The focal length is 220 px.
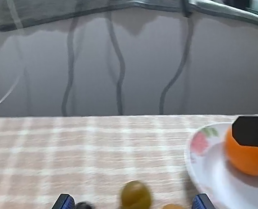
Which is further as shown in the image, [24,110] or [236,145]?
[24,110]

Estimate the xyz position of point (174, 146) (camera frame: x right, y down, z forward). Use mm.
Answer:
(61, 56, 290)

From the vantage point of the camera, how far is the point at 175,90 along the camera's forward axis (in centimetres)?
55.1

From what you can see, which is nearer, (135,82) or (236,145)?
(236,145)

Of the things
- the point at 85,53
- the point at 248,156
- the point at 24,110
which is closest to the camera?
the point at 248,156

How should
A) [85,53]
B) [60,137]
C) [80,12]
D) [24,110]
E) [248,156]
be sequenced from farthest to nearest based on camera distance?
[24,110], [85,53], [80,12], [60,137], [248,156]

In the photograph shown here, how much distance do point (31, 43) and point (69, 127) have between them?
0.832ft

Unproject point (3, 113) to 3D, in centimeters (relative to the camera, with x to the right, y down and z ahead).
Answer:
(-32.5, 1.3, 51.0)

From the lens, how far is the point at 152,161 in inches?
10.36

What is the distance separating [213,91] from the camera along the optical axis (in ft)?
1.85

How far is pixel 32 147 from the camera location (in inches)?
10.47

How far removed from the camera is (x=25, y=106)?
51.2 cm

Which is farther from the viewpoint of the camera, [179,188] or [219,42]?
[219,42]

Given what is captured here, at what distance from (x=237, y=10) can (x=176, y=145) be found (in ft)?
1.26

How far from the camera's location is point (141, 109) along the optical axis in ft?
1.85

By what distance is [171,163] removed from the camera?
0.26 meters

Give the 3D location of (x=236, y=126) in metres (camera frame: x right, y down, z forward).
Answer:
(0.066, 0.011, 0.124)

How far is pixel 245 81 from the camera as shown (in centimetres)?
55.8

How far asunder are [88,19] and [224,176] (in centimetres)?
38.7

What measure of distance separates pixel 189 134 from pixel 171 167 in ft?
0.26

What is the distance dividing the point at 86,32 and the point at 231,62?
1.191 feet

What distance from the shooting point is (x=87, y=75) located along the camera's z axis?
0.50 meters

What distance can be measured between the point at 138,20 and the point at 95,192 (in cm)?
36.8
